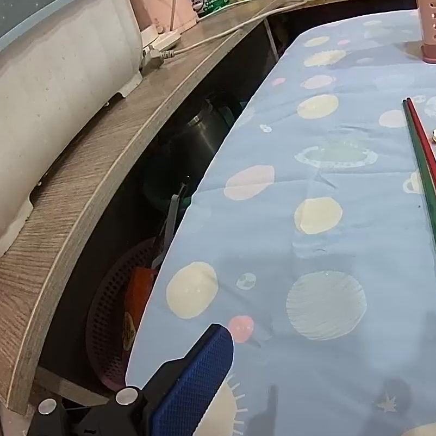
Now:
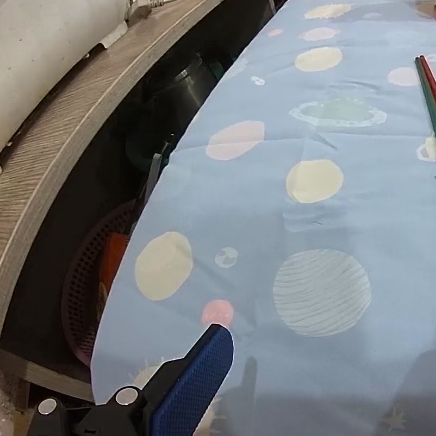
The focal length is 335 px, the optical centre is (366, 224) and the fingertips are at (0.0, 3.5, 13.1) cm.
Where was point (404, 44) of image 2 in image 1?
[393, 88]
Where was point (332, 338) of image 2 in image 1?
[336, 340]
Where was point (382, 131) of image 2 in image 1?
[374, 169]
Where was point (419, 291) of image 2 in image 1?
[405, 300]
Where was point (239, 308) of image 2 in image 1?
[258, 321]
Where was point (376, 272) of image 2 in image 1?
[370, 287]
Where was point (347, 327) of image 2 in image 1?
[347, 331]
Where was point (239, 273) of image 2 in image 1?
[257, 293]
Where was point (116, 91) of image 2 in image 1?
[141, 139]
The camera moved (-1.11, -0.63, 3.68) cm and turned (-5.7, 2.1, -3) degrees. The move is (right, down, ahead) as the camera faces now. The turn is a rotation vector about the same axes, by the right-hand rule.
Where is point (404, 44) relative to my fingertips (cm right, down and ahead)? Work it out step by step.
Match in image 1: (393, 88)
Lens distortion: too large to triangulate
Estimated depth ≈ 28.4 cm
Right of the camera ≈ 3.6 cm
Down from the camera ≈ -17.1 cm
Offset = (right, down, depth) − fingertips = (3.6, -17.1, 28.4) − (0.0, 3.5, 13.1) = (3.6, -20.6, 15.3) cm
Between the fingers? no
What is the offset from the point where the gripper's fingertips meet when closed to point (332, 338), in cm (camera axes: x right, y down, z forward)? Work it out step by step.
Match in image 1: (336, 340)
Lens distortion: small
Without the rotation = (336, 340) rotated by (5.7, -2.1, 3) degrees = (320, 302)
Disparity in y = 302 − 338 = -36 px
Pixels from centre = 302 − 224 = 78 px
Depth = (focal length × move down − pixels from centre × move ahead) ÷ disparity = (335 × (-0.63) − 78 × 3.68) ÷ (-36) = (-211.05 − 287.04) ÷ (-36) = -498.09 ÷ (-36) = 13.8 cm
Right of the camera ≈ -1.5 cm
Down from the camera ≈ 4.9 cm
Offset = (right, down, depth) − fingertips = (-1.5, 4.9, 13.8) − (0.0, 3.5, 13.1) = (-1.5, 1.4, 0.7) cm
Between the fingers? maybe
